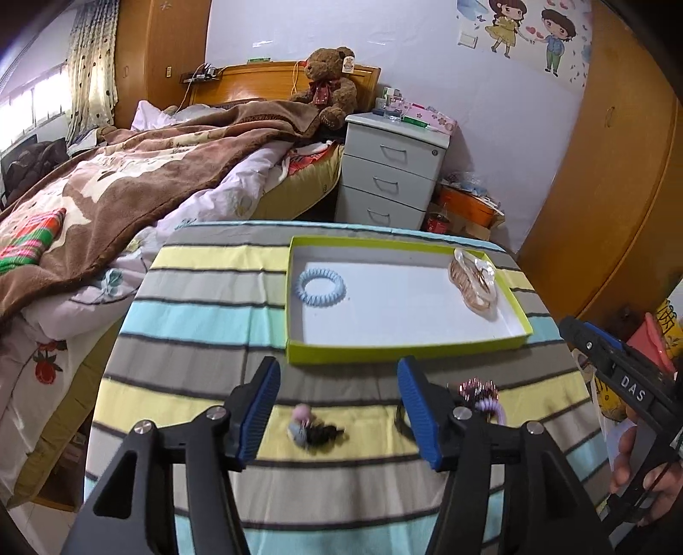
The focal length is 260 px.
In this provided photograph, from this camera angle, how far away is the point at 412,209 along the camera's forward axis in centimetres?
100.1

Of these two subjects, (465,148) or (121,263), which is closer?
(121,263)

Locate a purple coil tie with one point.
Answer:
(491, 408)

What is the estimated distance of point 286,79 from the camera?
1149 mm

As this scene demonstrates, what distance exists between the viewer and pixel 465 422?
6.8cm

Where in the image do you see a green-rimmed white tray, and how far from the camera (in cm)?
(376, 354), 22.0 cm

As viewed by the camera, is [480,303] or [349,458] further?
[480,303]

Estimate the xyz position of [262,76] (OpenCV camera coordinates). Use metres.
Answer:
(-0.468, -1.360, 1.173)

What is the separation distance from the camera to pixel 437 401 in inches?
3.17

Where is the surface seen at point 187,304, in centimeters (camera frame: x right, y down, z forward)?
(-16.1, 1.1, 25.0)

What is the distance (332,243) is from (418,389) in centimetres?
24.6

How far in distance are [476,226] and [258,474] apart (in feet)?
4.222

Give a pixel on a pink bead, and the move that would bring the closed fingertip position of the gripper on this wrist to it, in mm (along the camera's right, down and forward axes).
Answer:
[302,413], offset (-26, 54, 50)

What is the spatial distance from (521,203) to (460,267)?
127.5 cm

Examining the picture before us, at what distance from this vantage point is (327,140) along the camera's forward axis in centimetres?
99.3

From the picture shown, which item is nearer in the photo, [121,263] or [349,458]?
[349,458]

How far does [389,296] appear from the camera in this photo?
295 mm

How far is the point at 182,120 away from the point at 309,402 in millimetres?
1654

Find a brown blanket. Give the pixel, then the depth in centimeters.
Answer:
[128, 179], 50.7 centimeters

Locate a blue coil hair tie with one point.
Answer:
(320, 286)

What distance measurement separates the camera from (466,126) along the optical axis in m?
1.020

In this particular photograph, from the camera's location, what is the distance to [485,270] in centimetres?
30.5
